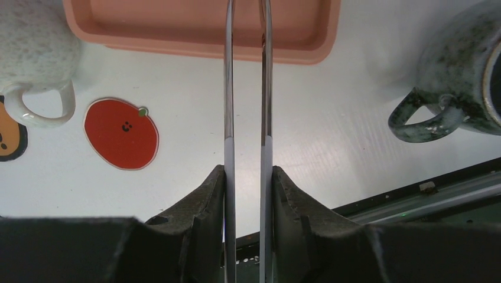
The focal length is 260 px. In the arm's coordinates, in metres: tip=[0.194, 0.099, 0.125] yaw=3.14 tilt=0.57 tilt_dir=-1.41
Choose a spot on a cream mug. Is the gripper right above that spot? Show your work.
Cream mug: pixel (39, 42)
Where the gripper would land: (262, 120)
Error right in the picture ≈ -0.175 m
Error up in the picture ≈ 0.074 m
Picture right, in the arm's axes = (cos(yaw), sin(yaw)) = (cos(3.14), sin(3.14)) = (-1.000, 0.002)
Picture up, in the arm's axes = (-sin(yaw), cos(yaw)) = (-0.002, -1.000)
Move = error right · picture right + error up · picture up = -0.175 · (-1.000, 0.002) + 0.074 · (-0.002, -1.000) = (0.175, -0.074) m
Target = tip + move = (0.194, 0.099) + (0.175, -0.074) = (0.369, 0.025) m
Length of the move = √(0.175² + (-0.074)²) = 0.190 m
Lined up (within 0.02 m)? 0.190 ≥ 0.02, so no
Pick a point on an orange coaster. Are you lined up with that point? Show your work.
Orange coaster: pixel (119, 126)
Where the gripper would land: (262, 120)
Error right in the picture ≈ -0.159 m
Error up in the picture ≈ -0.010 m
Picture right, in the arm's axes = (cos(yaw), sin(yaw)) = (cos(3.14), sin(3.14)) = (-1.000, 0.002)
Picture up, in the arm's axes = (-sin(yaw), cos(yaw)) = (-0.002, -1.000)
Move = error right · picture right + error up · picture up = -0.159 · (-1.000, 0.002) + (-0.010) · (-0.002, -1.000) = (0.159, 0.010) m
Target = tip + move = (0.194, 0.099) + (0.159, 0.010) = (0.353, 0.109) m
Length of the move = √(0.159² + 0.010²) = 0.159 m
Lined up (within 0.02 m)? 0.159 ≥ 0.02, so no
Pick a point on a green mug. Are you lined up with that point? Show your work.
Green mug: pixel (456, 89)
Where the gripper would land: (262, 120)
Error right in the picture ≈ 0.133 m
Error up in the picture ≈ 0.043 m
Picture right, in the arm's axes = (cos(yaw), sin(yaw)) = (cos(3.14), sin(3.14)) = (-1.000, 0.002)
Picture up, in the arm's axes = (-sin(yaw), cos(yaw)) = (-0.002, -1.000)
Move = error right · picture right + error up · picture up = 0.133 · (-1.000, 0.002) + 0.043 · (-0.002, -1.000) = (-0.133, -0.043) m
Target = tip + move = (0.194, 0.099) + (-0.133, -0.043) = (0.061, 0.056) m
Length of the move = √((-0.133)² + (-0.043)²) = 0.140 m
Lined up (within 0.02 m)? 0.140 ≥ 0.02, so no
